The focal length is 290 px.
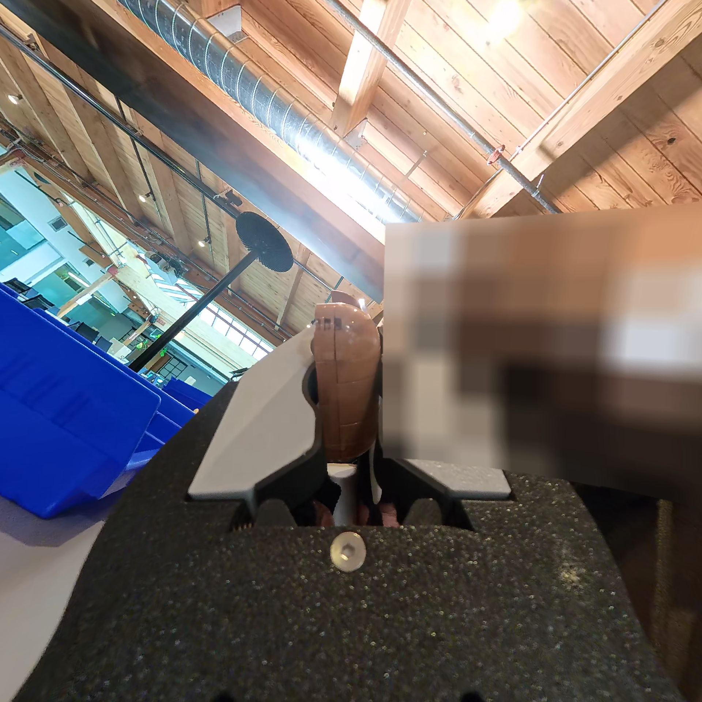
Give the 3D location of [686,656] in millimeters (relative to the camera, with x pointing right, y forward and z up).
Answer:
(175, 154, -160)

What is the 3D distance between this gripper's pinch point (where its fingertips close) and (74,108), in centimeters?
613.5

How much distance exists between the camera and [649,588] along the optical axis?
0.185m

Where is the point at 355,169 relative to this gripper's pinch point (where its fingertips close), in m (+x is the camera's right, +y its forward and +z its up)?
(0.029, 1.830, 1.210)

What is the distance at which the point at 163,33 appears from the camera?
6.162 feet

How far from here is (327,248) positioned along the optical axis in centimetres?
244.4

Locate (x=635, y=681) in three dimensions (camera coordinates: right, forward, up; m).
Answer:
(0.039, 0.040, -0.045)

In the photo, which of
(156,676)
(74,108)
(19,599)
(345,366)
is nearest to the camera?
(156,676)

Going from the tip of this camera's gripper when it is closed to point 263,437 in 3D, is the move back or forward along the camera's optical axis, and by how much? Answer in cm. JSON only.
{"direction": "back", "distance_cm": 6.9}

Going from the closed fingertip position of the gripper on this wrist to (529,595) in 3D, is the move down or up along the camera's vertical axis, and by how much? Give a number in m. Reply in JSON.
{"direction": "down", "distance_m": 0.047}

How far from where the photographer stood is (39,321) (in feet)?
0.712

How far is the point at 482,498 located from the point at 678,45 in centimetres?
213.9

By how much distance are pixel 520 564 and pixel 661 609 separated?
23.2 centimetres

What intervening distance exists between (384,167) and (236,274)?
174.8 cm

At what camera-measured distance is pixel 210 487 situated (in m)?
0.064

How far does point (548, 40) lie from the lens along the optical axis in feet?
5.309

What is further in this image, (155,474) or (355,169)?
(355,169)

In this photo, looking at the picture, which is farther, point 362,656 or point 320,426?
point 320,426

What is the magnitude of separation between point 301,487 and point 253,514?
0.012m

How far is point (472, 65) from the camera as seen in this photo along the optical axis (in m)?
1.861

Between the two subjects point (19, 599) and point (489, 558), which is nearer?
point (489, 558)

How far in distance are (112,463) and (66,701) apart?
0.228 m

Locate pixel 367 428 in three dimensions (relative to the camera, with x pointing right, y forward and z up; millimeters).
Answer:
(6, 106, -28)

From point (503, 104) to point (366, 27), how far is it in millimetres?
980

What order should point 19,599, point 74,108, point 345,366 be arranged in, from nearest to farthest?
point 345,366 → point 19,599 → point 74,108

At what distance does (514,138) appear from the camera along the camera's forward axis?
79.62 inches

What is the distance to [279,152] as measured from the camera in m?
2.418
